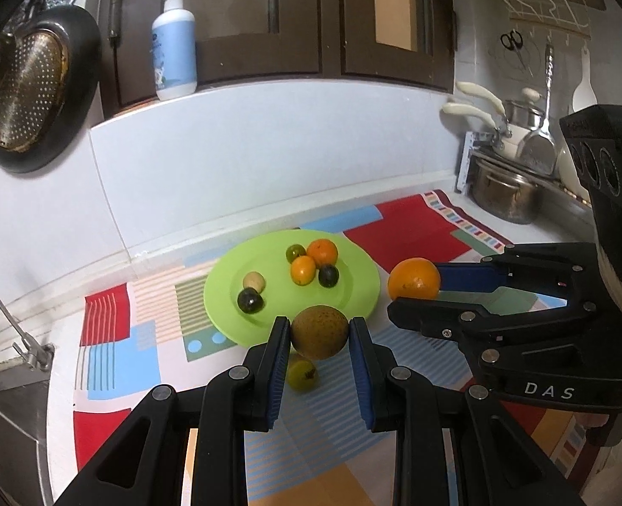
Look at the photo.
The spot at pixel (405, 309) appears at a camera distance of 4.9 inches.
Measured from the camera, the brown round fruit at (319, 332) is 4.2 inches away.
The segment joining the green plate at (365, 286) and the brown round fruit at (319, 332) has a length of 8.2 inches.
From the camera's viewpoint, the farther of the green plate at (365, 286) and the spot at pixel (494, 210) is the spot at pixel (494, 210).
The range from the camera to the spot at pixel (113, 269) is 12.2 inches.
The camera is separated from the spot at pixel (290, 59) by 13.5 inches.
